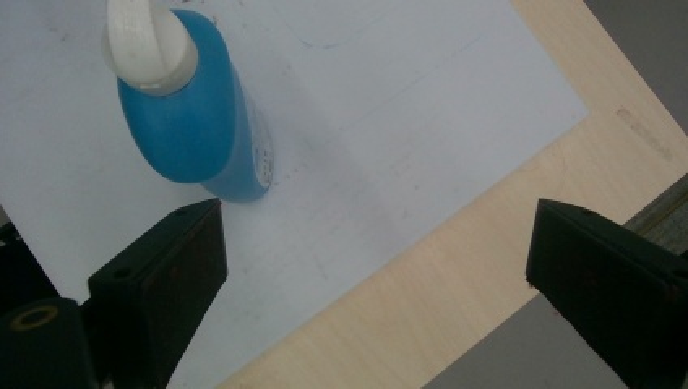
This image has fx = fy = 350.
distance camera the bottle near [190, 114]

About 16.5 centimetres from the camera.

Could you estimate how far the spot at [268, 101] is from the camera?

Somewhere near 35.0 centimetres.

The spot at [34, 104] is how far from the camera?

34.6 centimetres.

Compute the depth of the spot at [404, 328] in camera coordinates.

Depth: 34.4 centimetres.

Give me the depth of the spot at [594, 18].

The spot at [594, 18] sits about 38.4 centimetres away.

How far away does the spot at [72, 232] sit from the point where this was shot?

Somewhere near 33.9 centimetres.

